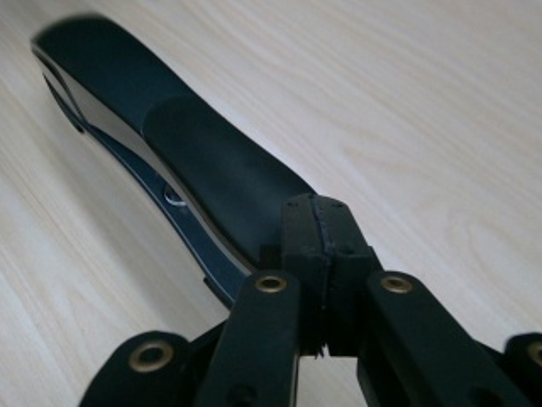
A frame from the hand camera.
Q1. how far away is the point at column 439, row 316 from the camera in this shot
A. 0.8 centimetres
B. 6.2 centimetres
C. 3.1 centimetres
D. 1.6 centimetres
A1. B

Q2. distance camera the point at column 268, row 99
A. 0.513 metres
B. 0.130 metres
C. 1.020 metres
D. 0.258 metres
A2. D

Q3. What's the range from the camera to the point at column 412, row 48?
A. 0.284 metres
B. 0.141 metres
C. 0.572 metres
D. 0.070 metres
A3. A

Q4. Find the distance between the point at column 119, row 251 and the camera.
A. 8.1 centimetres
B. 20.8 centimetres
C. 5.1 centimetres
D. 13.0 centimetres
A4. B

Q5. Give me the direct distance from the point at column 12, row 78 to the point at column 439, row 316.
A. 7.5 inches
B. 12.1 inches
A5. B

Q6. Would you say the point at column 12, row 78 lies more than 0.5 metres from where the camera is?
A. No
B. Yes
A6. A

